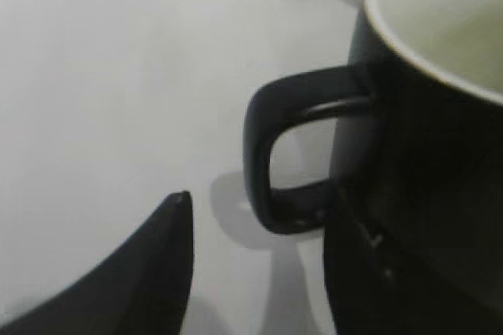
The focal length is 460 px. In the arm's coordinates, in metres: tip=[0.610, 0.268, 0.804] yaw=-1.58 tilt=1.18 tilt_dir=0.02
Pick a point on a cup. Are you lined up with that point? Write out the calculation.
Cup: at (456, 136)
Going straight down, the gripper lands at: (262, 286)
Offset right in the image: about 0.041 m
Offset up in the image: about -0.003 m
Image right, in the arm's axes = (cos(yaw), sin(yaw)) = (cos(-1.58), sin(-1.58)) = (-0.009, -1.000)
Image up, in the arm's axes = (-sin(yaw), cos(yaw)) = (1.000, -0.009)
Move = offset right * image right + offset up * image up = 0.041 * (-0.009, -1.000) + (-0.003) * (1.000, -0.009) = (-0.003, -0.041) m
Target = tip + move = (0.610, 0.268) + (-0.003, -0.041) = (0.607, 0.227) m
Length of the move = sqrt((-0.003)^2 + (-0.041)^2) = 0.041 m
Lined up (within 0.02 m)? 0.041 >= 0.02, so no
